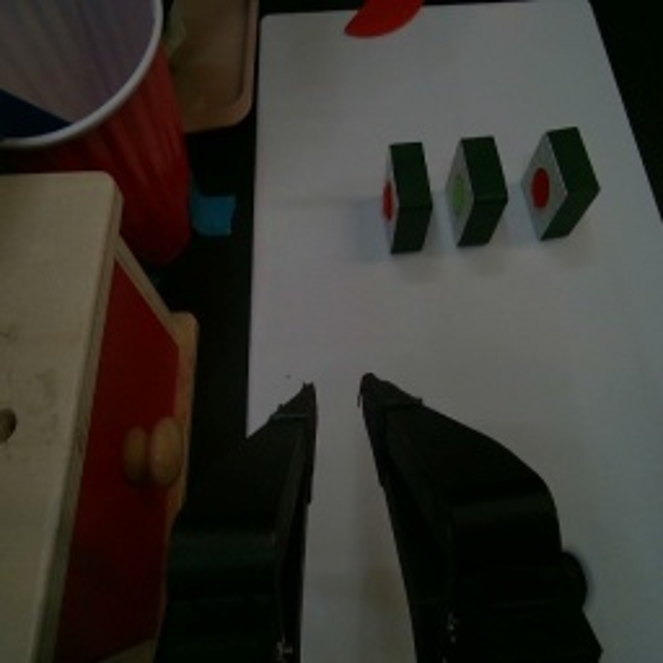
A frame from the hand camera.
Seen from the camera, the white board near <337, 273> lies at a depth of 9.9 inches.
Depth comparison of the spot at <501, 402> and the spot at <363, 154>: the farther is the spot at <363, 154>.
Looking at the spot at <187, 635> and the spot at <330, 42>, what sits nearer the lens is the spot at <187, 635>.
Between the spot at <635, 571> and the spot at <187, 47>, the one closer to the camera is the spot at <635, 571>.
The photo places the spot at <296, 340> at a depth of 9.5 inches.
As the crow flies, the white board near <337, 273> to the spot at <187, 635> is 7.9 inches.
As the crow flies, the spot at <501, 402> to the spot at <363, 154> is 6.0 inches.
The distance separating the spot at <296, 340> and the spot at <330, 42> is roughly 7.5 inches.
